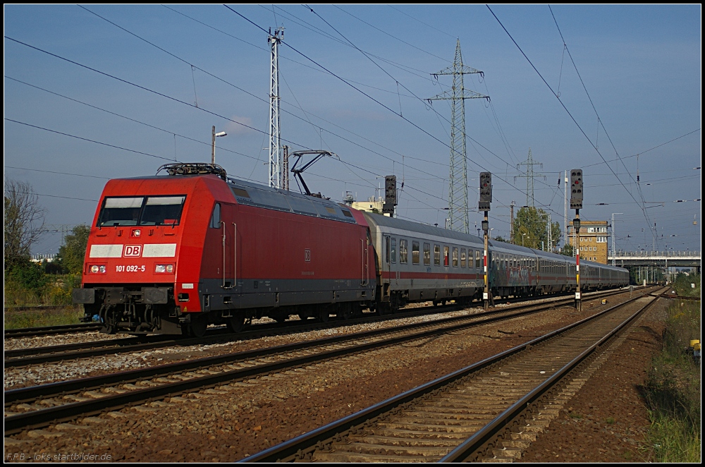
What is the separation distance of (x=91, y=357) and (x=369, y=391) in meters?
5.87

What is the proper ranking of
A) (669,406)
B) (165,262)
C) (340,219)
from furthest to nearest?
(340,219) > (165,262) > (669,406)

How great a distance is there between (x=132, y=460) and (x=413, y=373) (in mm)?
6499

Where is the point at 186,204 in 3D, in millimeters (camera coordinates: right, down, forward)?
(-3605, -620, 13844)

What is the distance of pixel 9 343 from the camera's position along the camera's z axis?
48.3 ft

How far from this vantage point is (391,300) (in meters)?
25.3

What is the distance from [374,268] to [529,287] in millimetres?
27114

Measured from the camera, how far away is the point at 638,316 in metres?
29.4

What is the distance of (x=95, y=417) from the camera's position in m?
7.85

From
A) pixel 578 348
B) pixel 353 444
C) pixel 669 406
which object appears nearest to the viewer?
pixel 353 444

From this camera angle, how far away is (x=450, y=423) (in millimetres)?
7953

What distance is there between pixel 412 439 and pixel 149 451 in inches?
112

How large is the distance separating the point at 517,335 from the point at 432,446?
43.2ft

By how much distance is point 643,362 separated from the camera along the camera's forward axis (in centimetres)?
1445

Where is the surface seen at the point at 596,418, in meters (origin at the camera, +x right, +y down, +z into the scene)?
(3.30, 2.50, 8.62)

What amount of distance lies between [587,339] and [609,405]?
377 inches

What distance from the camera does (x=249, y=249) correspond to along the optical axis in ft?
50.6

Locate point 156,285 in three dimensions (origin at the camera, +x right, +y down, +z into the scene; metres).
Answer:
(-4.14, 1.10, 13.48)

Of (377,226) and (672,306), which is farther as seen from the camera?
(672,306)

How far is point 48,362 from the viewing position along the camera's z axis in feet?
38.3

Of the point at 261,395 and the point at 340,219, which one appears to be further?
the point at 340,219

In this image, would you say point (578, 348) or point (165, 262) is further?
point (578, 348)

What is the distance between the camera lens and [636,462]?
21.6ft
